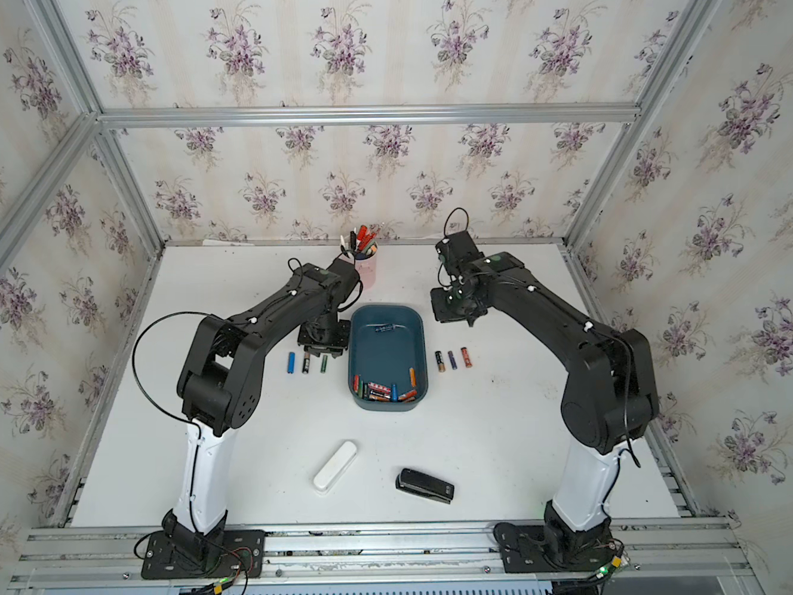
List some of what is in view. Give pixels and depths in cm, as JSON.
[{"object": "pens in cup", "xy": [361, 245], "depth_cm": 108.6}, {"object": "white rectangular case", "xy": [325, 477], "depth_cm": 79.6}, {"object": "black stapler", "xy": [408, 480], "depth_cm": 79.1}]
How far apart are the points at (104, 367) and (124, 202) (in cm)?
41.3
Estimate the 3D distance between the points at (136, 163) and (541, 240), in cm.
111.9
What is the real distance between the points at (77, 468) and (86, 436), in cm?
6.7
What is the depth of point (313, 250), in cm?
122.5
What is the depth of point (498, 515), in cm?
79.5
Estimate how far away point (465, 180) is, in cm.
113.5
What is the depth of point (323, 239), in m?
1.26
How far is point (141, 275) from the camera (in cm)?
120.7
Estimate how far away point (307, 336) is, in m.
0.87
